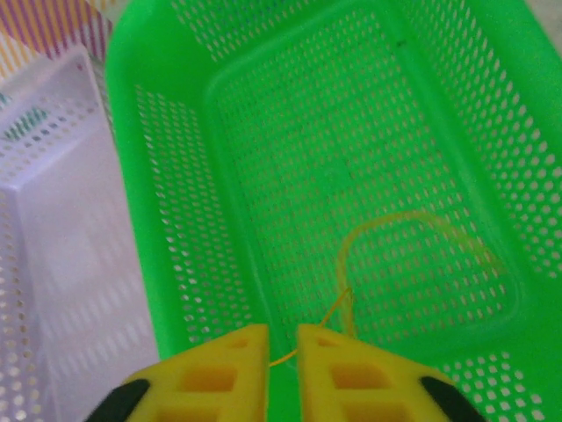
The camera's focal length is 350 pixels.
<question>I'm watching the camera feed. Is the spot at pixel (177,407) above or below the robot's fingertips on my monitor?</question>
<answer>below</answer>
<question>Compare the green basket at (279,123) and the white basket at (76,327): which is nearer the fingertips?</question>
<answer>the green basket</answer>
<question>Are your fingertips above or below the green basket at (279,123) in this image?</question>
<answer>below</answer>
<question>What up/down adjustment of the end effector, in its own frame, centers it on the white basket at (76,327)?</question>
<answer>down: 21.4 cm</answer>
